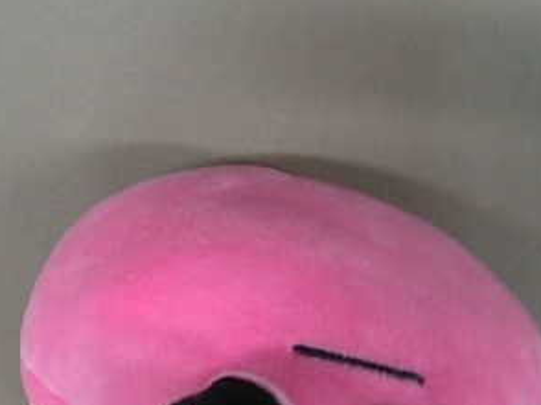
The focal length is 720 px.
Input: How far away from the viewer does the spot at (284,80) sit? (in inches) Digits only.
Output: 11.2
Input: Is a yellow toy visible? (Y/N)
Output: N
